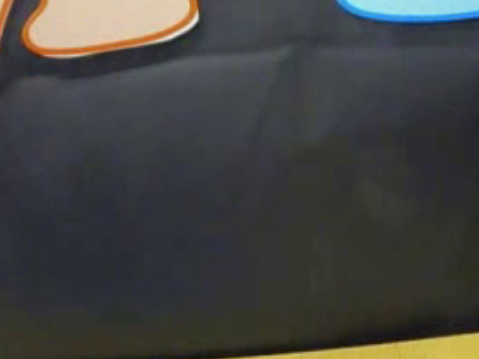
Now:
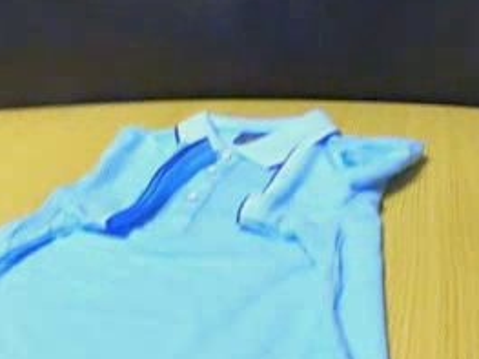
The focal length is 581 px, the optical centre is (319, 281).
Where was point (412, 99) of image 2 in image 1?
[255, 350]
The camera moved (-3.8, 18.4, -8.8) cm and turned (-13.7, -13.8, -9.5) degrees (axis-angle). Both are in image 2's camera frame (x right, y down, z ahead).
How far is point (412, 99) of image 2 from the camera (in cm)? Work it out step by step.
Match in image 1: (255, 350)
Lens distortion: too large to triangulate
Depth ~ 66.2 cm
